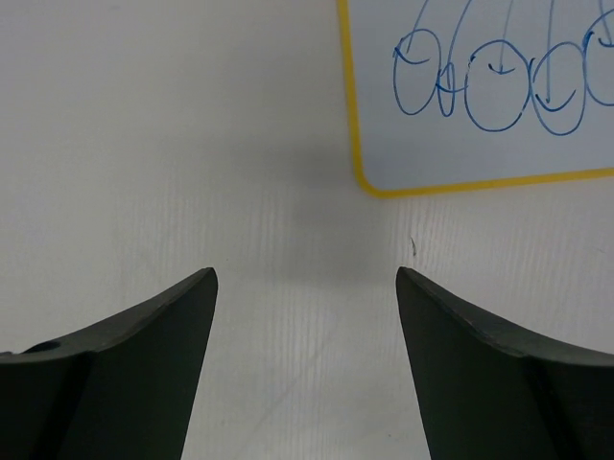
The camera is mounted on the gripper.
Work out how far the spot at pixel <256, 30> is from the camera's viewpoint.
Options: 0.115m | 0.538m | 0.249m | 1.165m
0.249m

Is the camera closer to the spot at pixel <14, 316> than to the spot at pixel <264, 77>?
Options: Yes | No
No

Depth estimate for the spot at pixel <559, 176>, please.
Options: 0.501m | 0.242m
0.242m

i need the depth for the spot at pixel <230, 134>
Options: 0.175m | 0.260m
0.260m

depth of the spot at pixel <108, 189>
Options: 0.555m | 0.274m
0.274m

